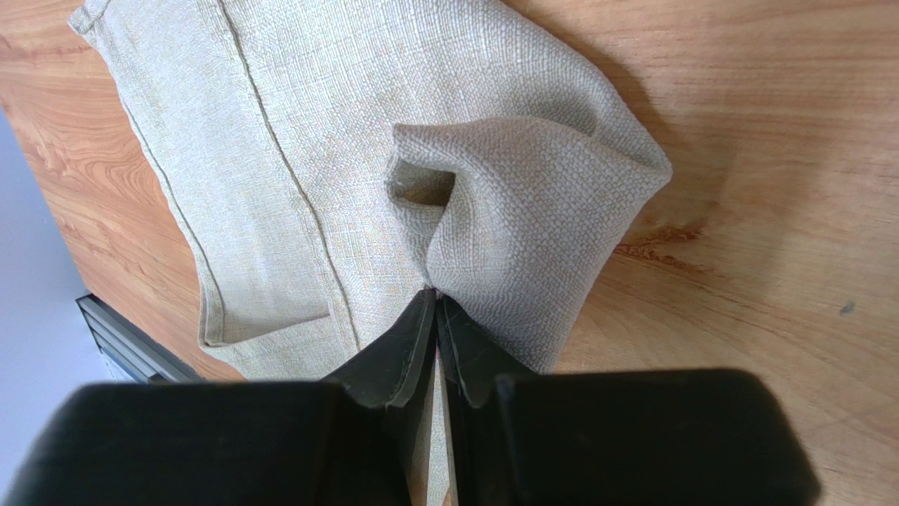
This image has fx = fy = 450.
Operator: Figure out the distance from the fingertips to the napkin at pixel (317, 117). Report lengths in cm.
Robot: 7.8
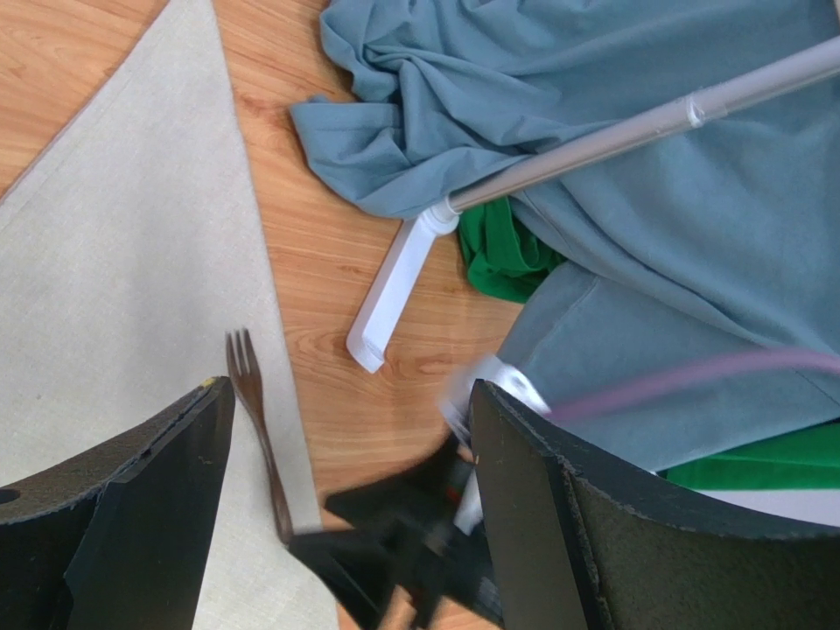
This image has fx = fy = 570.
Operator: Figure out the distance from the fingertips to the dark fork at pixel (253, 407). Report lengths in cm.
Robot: 29.5
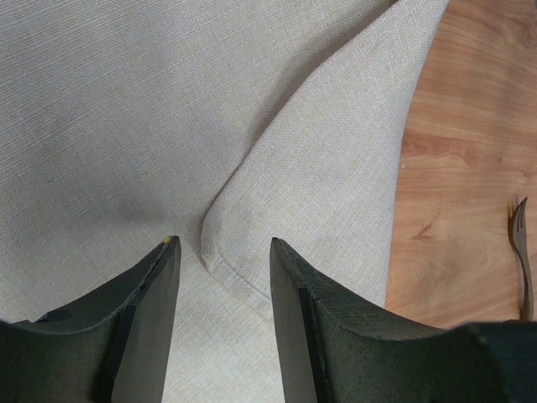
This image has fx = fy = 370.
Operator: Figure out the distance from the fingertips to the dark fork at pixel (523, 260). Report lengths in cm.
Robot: 36.7
